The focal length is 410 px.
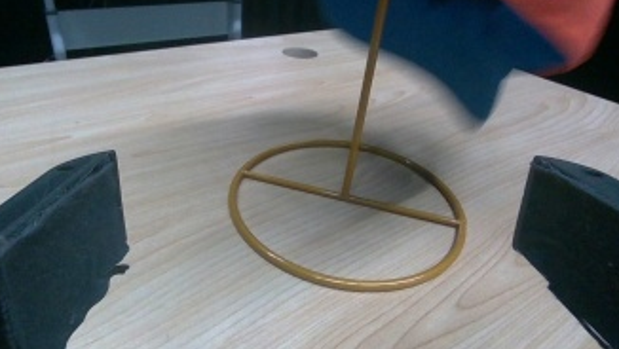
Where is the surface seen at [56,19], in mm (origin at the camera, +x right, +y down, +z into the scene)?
(-937, -572, 1431)

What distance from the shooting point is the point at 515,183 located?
0.337 m

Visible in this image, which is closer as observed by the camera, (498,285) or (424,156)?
(498,285)

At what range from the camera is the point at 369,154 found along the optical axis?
1.151 feet

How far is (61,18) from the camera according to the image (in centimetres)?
146.1

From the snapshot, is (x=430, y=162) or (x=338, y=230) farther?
(x=430, y=162)

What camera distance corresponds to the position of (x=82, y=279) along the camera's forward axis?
2.84 inches

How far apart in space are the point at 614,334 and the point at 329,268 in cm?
17.1

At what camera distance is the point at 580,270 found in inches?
3.09

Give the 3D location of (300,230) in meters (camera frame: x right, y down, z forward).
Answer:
(-0.006, 0.035, 0.261)

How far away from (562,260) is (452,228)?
20.3 centimetres

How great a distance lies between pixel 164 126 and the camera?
1.170 feet

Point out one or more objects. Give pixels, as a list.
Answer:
- cap (466,4)

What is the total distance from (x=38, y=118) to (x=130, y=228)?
18.6 centimetres

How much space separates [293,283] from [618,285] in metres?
0.170

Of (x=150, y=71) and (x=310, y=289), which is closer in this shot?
(x=310, y=289)

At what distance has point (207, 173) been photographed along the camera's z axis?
302 mm

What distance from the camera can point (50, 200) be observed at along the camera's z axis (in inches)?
2.57
